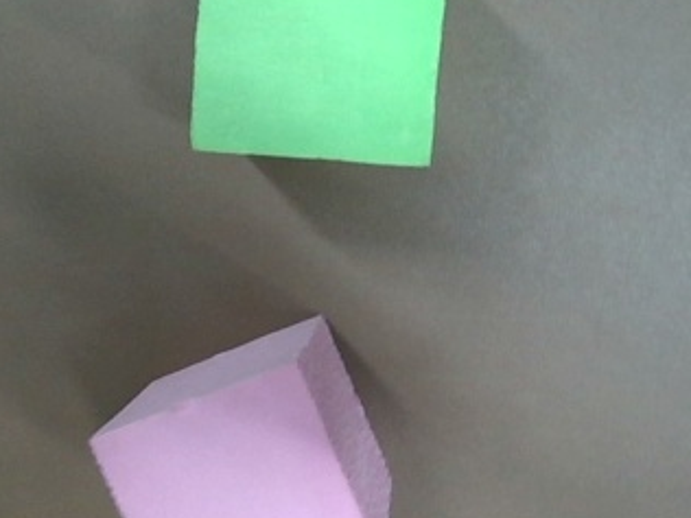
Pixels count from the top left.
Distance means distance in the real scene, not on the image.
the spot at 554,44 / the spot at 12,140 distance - 7 inches
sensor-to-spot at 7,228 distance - 11 inches
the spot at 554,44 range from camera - 10 inches
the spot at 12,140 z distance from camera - 11 inches
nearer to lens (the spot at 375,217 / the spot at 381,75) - the spot at 381,75
